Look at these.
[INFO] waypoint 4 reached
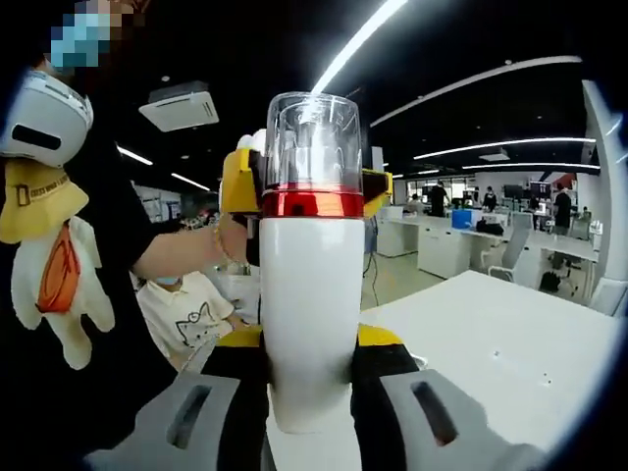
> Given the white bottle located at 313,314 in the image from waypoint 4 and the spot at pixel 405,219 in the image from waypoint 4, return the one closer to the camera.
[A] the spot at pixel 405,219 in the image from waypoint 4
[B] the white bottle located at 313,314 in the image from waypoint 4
B
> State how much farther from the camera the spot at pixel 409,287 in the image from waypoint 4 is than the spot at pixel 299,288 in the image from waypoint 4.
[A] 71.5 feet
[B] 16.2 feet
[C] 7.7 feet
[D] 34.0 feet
C
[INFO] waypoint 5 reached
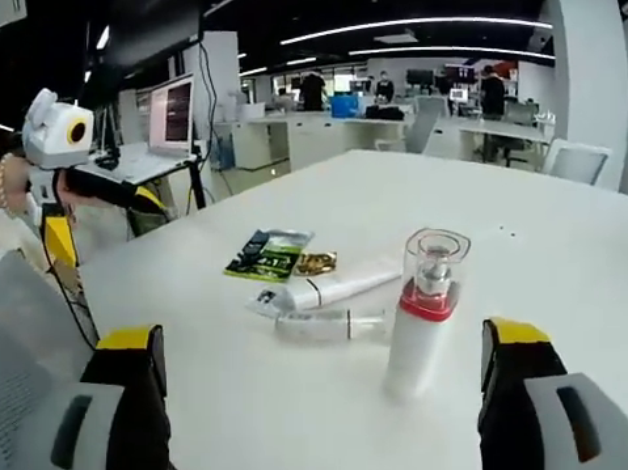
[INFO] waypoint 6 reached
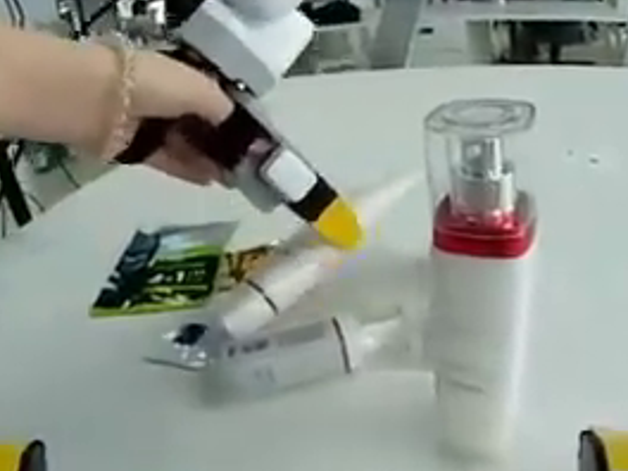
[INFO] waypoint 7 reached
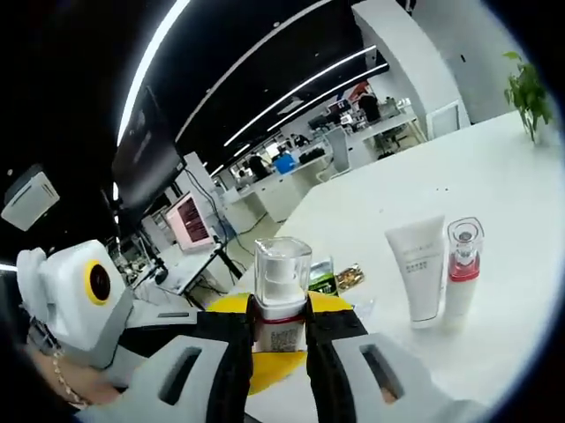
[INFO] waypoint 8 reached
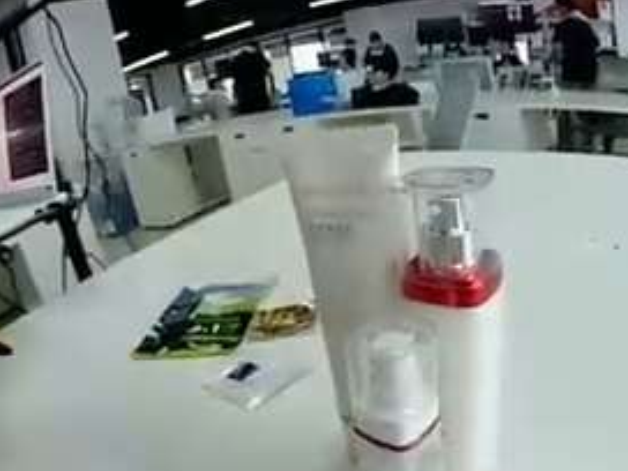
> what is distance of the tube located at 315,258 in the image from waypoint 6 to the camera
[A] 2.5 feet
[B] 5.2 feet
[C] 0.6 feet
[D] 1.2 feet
D
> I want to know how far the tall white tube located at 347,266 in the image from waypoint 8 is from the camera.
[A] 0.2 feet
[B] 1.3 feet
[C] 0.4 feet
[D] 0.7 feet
D
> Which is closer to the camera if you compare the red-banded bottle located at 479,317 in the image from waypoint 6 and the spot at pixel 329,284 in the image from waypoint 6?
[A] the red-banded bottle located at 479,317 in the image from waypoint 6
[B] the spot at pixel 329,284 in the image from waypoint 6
A
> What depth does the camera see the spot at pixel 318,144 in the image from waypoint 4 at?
0.2 feet.
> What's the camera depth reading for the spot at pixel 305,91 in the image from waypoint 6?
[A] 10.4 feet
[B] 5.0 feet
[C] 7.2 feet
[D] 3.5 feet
D
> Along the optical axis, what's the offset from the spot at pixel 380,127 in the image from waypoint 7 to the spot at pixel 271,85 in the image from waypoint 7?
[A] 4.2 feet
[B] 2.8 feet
A
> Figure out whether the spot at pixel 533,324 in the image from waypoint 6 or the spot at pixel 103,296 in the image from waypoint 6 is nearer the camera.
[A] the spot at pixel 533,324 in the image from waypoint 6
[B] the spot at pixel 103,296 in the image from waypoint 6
A
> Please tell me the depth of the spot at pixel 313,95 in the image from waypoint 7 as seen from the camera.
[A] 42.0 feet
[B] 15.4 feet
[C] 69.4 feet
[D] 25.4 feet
B
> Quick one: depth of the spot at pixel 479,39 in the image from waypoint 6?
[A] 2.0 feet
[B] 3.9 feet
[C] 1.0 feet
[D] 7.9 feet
D
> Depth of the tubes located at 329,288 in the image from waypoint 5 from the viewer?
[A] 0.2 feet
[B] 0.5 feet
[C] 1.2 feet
C
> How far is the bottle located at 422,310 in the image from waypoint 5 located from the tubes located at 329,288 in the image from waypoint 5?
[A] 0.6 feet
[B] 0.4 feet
A
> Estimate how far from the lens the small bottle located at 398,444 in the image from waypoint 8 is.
0.5 feet.
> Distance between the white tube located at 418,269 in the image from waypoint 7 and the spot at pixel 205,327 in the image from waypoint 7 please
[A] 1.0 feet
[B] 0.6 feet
B
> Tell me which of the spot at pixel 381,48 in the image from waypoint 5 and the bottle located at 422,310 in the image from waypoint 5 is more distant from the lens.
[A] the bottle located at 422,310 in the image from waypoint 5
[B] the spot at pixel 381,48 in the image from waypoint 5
B
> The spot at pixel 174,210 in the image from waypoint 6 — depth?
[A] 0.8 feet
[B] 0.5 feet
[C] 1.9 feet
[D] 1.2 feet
C
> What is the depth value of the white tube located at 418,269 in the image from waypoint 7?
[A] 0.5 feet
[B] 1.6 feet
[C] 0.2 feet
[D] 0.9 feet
A
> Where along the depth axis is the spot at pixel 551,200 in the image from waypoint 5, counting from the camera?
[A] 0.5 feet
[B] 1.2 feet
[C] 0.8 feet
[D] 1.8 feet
D
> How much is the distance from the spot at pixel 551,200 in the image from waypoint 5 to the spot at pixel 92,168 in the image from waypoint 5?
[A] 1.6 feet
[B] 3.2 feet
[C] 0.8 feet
B
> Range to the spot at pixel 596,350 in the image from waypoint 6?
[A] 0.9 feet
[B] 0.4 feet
A
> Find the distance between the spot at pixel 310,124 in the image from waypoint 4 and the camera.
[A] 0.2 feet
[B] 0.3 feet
A
